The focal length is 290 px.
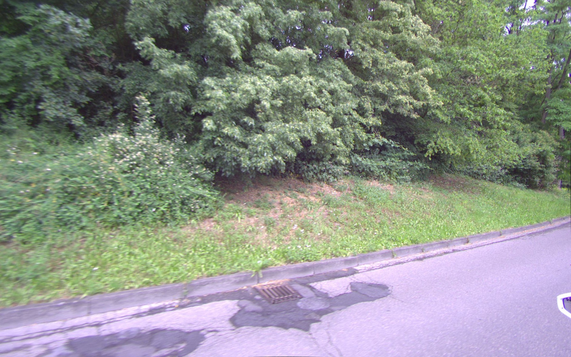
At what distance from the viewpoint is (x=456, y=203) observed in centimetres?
1070

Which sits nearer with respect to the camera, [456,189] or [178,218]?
[178,218]

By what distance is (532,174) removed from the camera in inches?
753

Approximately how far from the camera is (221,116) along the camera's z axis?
5.88 metres

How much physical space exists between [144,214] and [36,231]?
1446 millimetres

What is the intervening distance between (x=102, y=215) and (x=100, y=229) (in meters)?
0.31

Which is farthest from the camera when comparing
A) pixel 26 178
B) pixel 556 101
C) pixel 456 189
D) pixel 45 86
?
pixel 556 101

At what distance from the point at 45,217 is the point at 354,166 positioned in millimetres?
9474

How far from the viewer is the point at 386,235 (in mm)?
6579

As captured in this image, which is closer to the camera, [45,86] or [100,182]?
[100,182]

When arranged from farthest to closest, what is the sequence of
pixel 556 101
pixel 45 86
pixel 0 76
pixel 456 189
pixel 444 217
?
1. pixel 556 101
2. pixel 456 189
3. pixel 444 217
4. pixel 45 86
5. pixel 0 76

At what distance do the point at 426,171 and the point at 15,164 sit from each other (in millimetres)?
15036

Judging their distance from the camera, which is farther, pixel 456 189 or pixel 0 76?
pixel 456 189

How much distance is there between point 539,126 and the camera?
76.2ft

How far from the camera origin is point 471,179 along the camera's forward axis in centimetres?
1651

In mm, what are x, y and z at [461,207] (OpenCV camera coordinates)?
(6010, 901, 10123)

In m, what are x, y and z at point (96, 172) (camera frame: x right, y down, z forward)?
(-3.31, -0.13, 5.06)

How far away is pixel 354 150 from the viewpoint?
11.1 metres

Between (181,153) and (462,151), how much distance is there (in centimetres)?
1036

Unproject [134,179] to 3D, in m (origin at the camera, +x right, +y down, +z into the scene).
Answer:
(-2.82, -0.02, 5.39)

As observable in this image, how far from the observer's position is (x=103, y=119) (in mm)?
7350

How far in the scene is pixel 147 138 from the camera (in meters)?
5.50

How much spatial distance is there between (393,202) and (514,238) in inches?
133
